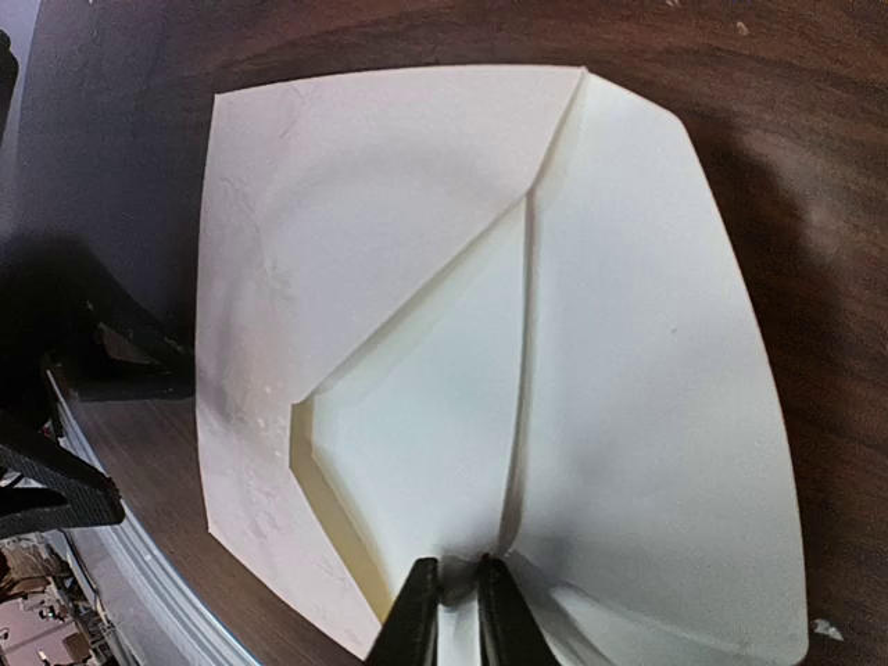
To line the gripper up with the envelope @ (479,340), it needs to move 0.4 centimeters to the right.
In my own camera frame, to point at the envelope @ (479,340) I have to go up.
